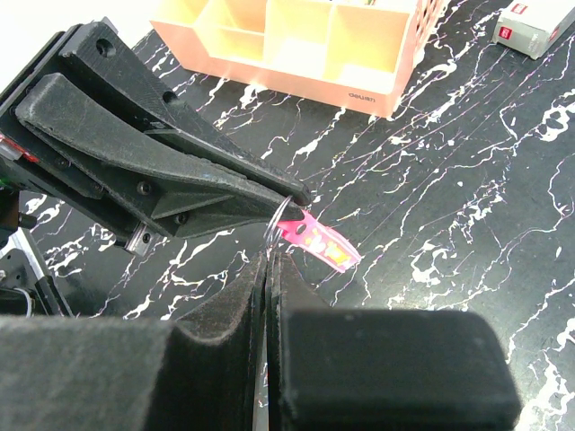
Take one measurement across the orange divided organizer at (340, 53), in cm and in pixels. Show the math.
Actual size ≈ 33.5 cm
Opposite edges: (176, 58), (422, 58)
Apparent size = 422 − 176 = 246 px
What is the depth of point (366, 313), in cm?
3.4
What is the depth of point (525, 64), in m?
0.382
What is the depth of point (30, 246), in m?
0.481
